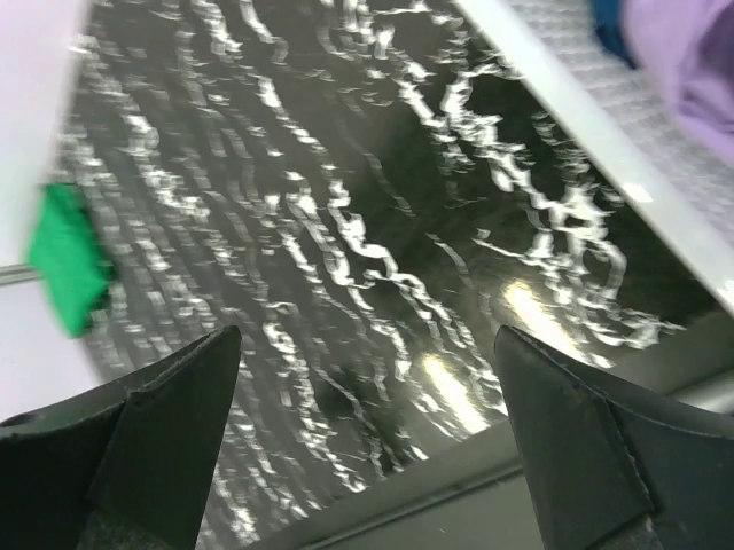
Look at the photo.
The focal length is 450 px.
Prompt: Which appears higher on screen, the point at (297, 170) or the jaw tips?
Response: the point at (297, 170)

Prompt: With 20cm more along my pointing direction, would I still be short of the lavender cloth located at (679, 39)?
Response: no

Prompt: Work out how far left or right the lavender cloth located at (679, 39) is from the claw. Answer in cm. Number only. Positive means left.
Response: -12.6

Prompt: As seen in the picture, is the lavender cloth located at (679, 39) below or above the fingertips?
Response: above

